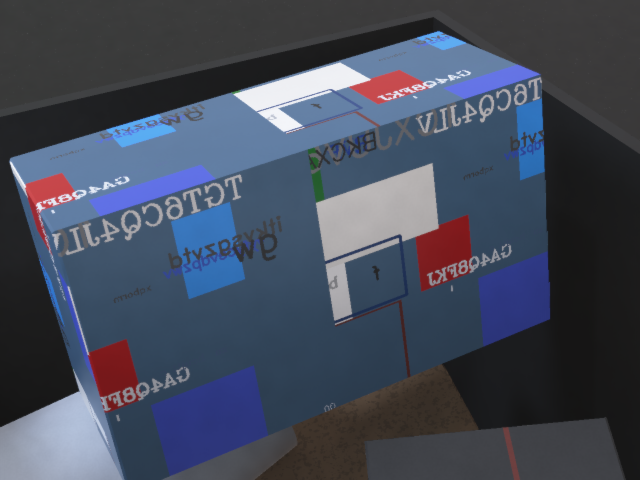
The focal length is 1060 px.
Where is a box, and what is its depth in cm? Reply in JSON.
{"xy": [291, 245], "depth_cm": 33.2}
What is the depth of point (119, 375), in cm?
32.3
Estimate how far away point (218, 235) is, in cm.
32.0
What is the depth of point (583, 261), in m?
0.440
